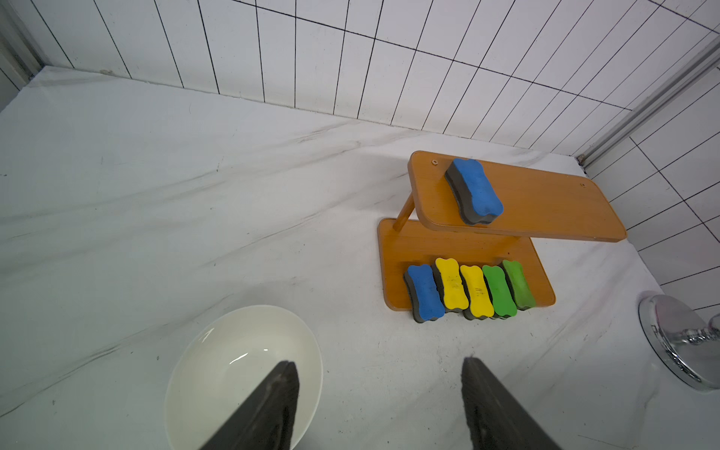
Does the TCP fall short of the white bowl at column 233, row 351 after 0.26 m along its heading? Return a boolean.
false
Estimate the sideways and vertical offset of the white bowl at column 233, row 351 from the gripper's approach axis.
0.148 m left / 0.144 m down
